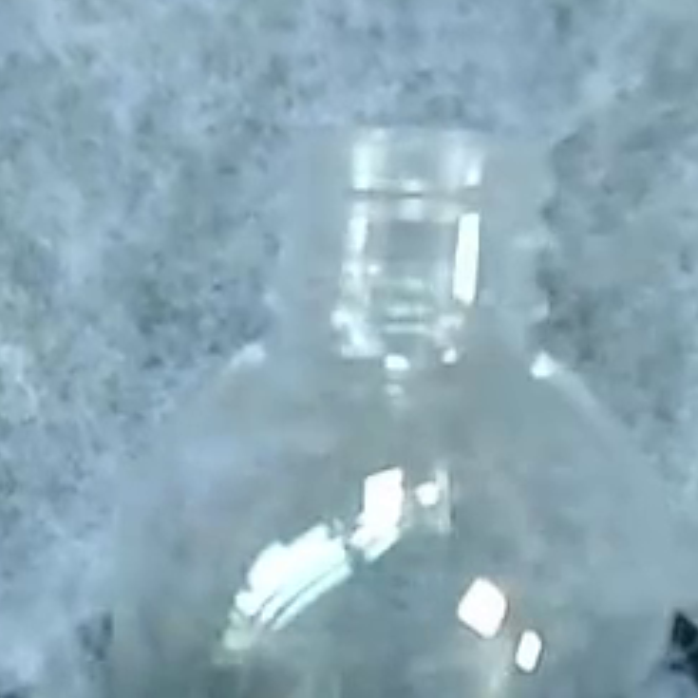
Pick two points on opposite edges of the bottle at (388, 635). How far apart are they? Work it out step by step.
Real size ≈ 4.7 cm
Endpoints: (115, 635), (665, 635)
Apparent size = 665 - 115 = 550 px
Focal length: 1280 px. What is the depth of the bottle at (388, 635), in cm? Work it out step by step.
Distance from the camera = focal length * real size / apparent size = 1280 * 4.7 / 550 = 10.9 cm
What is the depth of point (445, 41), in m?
0.10
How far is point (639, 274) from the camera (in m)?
0.11
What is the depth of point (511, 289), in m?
0.10
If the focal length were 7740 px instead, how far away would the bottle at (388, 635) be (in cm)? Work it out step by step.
Distance from the camera = focal length * real size / apparent size = 7740 * 4.7 / 550 = 66.1 cm
